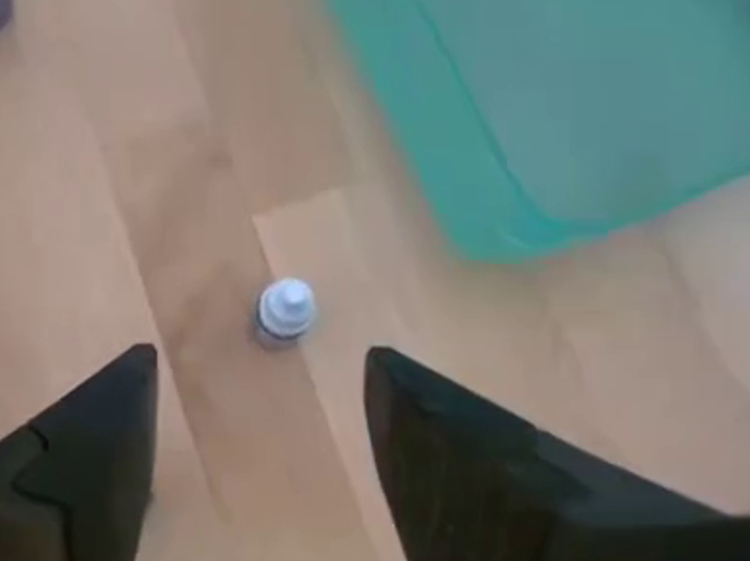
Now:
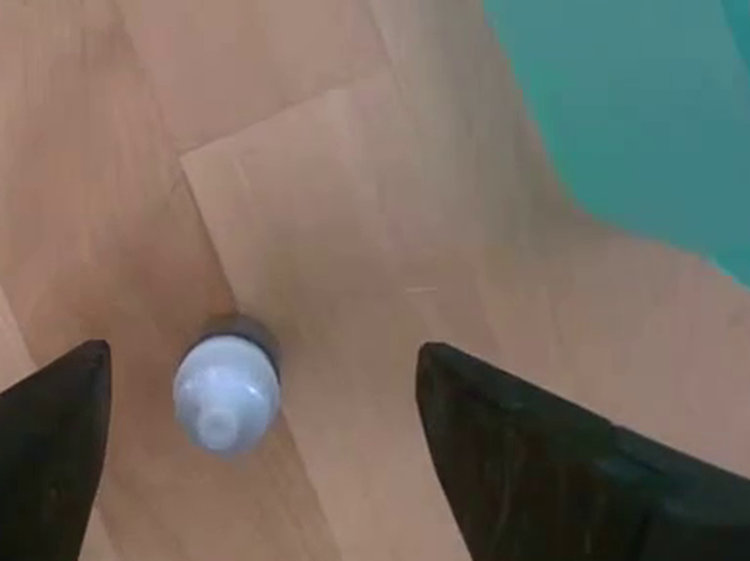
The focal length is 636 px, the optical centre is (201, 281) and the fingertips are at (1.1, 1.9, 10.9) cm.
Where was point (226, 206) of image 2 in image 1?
[276, 243]
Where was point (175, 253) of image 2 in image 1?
[245, 266]
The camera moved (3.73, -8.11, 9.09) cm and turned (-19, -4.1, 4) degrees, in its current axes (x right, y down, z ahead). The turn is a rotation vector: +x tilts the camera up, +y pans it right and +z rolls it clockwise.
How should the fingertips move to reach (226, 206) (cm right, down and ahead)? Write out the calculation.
Match in image 1: (276, 243)
Lens distortion: small
With the camera's turn undone = (276, 243) rotated by (19, 4.1, -4) degrees = (320, 9)
Parallax in y = 9 - 206 = -197 px
Pixels from centre = 9 - 281 = -272 px
Depth = (focal length · move down - pixels from centre · move ahead) / parallax = (636 · (-8.11) - (-272) · 9.09) / (-197) = (-5157.96 - (-2472.48)) / (-197) = -2685.48 / (-197) = 13.6 cm
Right of the camera = (x - centre x) · depth / focal length = (226 - 201) · 13.6 / 636 = 0.5 cm
Down from the camera = (y - centre y) · depth / focal length = (206 - 281) · 13.6 / 636 = -1.6 cm
From the fingertips = (right, down, depth) - fingertips = (0.5, -1.6, 13.6) - (1.1, 1.9, 10.9) = (-0.6, -3.5, 2.7) cm
Between the fingers? no
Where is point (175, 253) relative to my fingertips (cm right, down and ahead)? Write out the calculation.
Match in image 1: (245, 266)
Lens distortion: small
With the camera's turn undone = (245, 266) rotated by (19, 4.1, -4) degrees = (287, 39)
Parallax in y = 39 - 253 = -214 px
Pixels from centre = 39 - 281 = -242 px
Depth = (focal length · move down - pixels from centre · move ahead) / parallax = (636 · (-8.11) - (-242) · 9.09) / (-214) = (-5157.96 - (-2199.78)) / (-214) = -2958.18 / (-214) = 13.8 cm
Right of the camera = (x - centre x) · depth / focal length = (175 - 201) · 13.8 / 636 = -0.6 cm
Down from the camera = (y - centre y) · depth / focal length = (253 - 281) · 13.8 / 636 = -0.6 cm
From the fingertips = (right, down, depth) - fingertips = (-0.6, -0.6, 13.8) - (1.1, 1.9, 10.9) = (-1.7, -2.5, 2.9) cm
Between the fingers? no
